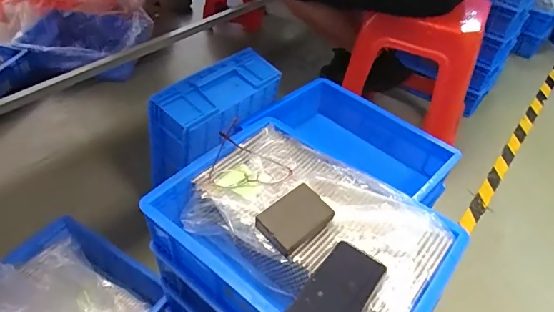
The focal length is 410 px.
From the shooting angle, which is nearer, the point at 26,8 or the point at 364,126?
the point at 364,126

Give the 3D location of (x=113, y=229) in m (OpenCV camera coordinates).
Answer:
(-0.472, 0.211, 1.193)

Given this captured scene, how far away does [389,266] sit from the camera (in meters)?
0.578

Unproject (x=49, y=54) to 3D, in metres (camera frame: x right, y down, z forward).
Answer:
(-0.766, -0.341, 1.394)

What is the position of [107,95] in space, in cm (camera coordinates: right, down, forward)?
(-56.0, -20.0, 136.9)

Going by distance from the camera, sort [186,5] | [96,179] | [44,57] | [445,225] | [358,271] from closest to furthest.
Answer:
[358,271] → [445,225] → [96,179] → [44,57] → [186,5]

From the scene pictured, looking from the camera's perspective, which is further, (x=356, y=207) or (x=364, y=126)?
(x=364, y=126)

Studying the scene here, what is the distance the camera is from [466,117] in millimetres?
1500

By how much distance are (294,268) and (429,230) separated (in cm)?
20.8

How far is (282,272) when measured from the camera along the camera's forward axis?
627 mm

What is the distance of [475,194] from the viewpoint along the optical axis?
47.87 inches

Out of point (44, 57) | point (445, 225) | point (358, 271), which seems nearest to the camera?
point (358, 271)

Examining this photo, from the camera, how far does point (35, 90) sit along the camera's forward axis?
123.6cm

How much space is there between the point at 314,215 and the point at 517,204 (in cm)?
89.8

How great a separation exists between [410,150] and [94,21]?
1249 millimetres

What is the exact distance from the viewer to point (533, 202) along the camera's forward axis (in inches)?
48.89

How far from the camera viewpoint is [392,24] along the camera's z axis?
1063 millimetres

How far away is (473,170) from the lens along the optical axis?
4.211 ft

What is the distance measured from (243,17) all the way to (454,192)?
1.207 metres

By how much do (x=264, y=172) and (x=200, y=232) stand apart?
14.1 centimetres

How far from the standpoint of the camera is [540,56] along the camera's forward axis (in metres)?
1.880

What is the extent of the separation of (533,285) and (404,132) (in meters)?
0.540

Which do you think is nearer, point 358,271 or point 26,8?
point 358,271
